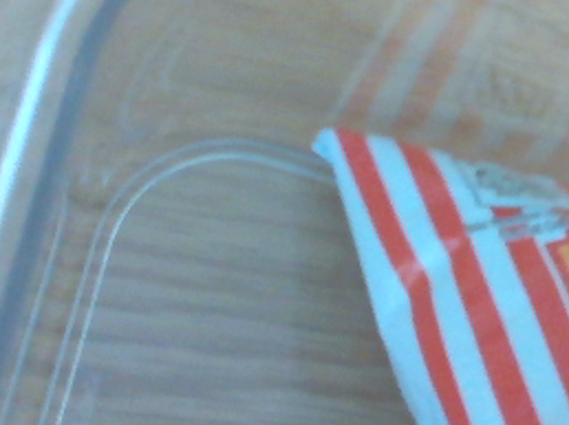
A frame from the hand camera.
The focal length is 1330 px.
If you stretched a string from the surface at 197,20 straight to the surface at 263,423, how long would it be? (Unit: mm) 64
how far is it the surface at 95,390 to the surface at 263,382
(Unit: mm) 25
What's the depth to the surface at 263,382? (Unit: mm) 206
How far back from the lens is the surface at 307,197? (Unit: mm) 214
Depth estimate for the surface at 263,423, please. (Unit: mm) 205
